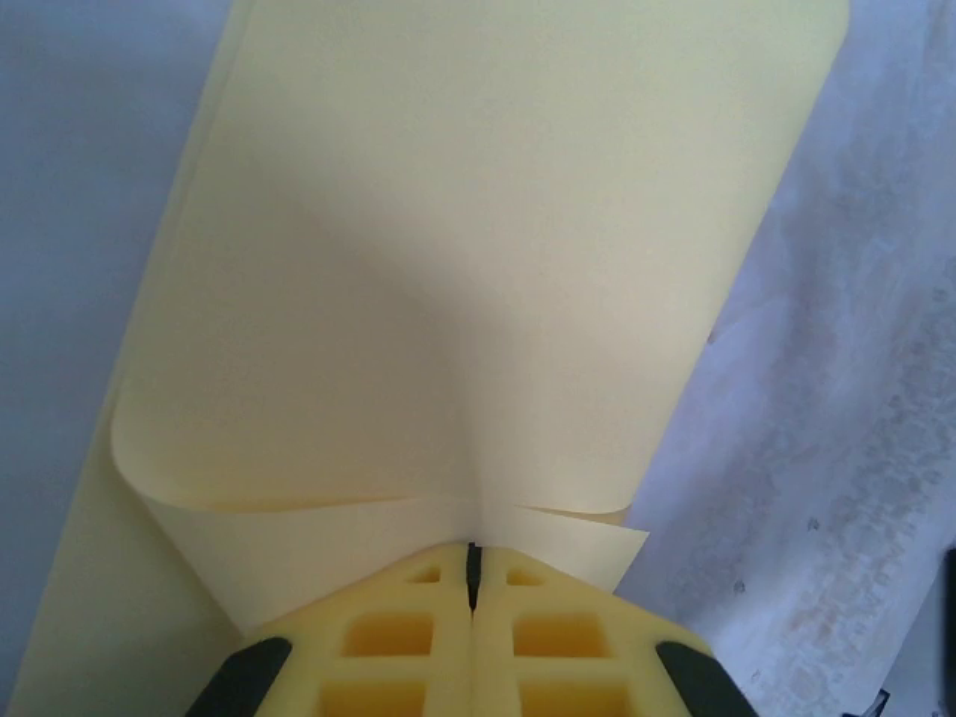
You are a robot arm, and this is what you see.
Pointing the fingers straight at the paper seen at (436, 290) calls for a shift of 5mm to the left and 47mm up.
